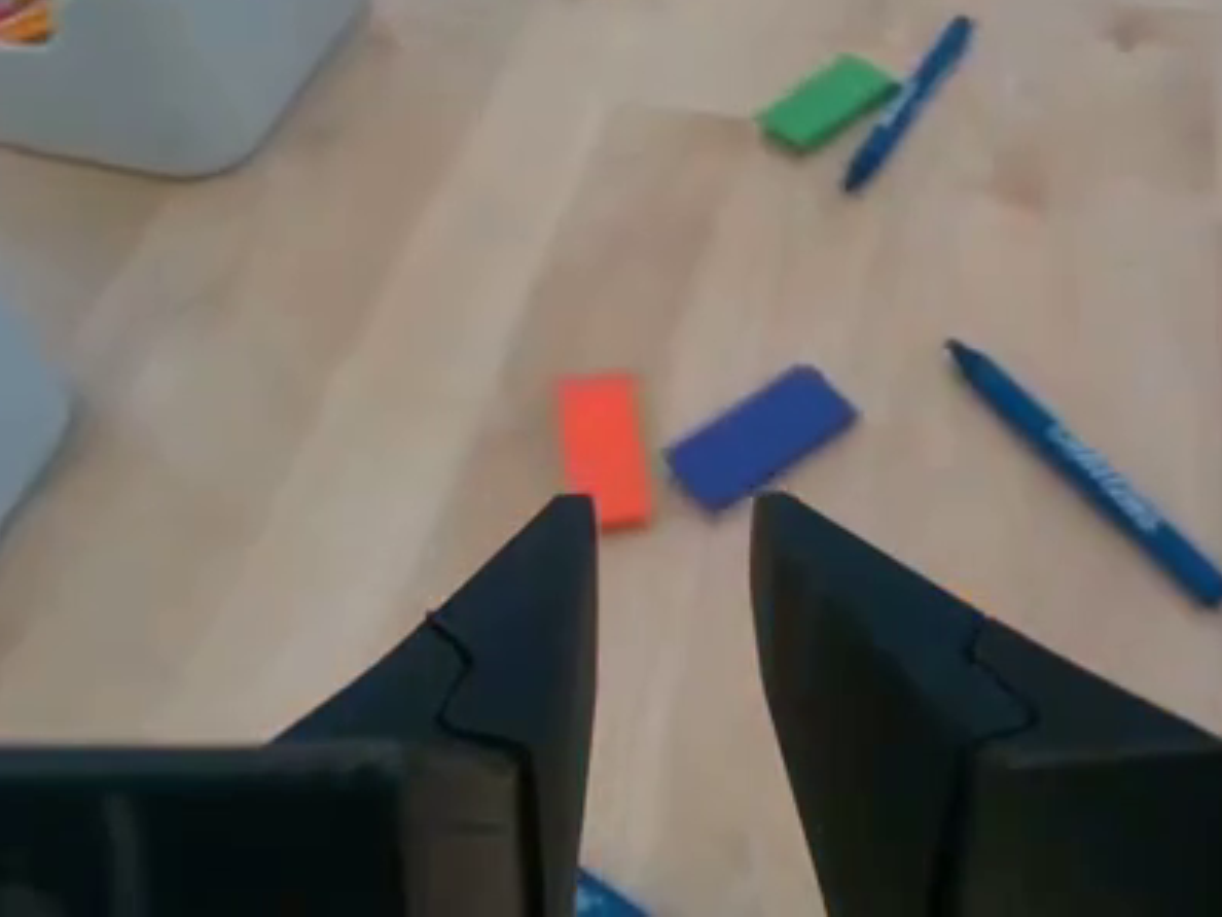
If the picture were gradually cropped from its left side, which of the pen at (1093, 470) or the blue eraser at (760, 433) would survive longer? The pen
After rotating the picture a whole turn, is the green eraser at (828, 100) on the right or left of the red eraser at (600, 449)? Right
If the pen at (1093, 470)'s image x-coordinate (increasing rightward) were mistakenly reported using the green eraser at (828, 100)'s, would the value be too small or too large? Too small
